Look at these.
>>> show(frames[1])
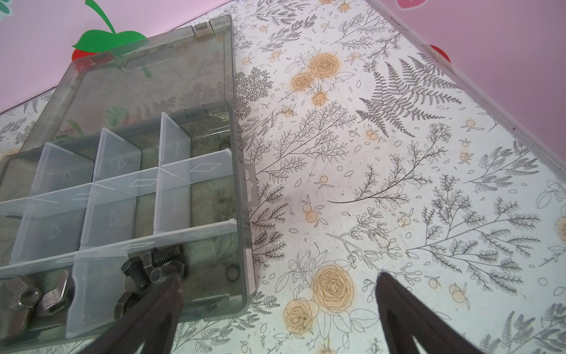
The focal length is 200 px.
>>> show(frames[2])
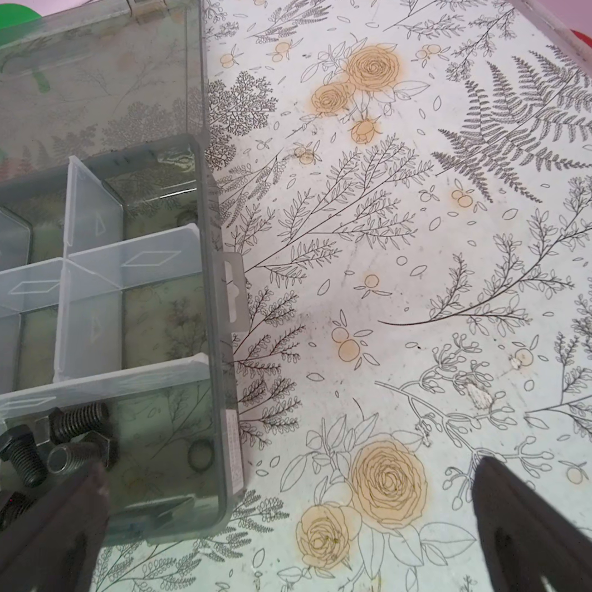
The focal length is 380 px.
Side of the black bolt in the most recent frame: left.
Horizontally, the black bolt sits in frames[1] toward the left.
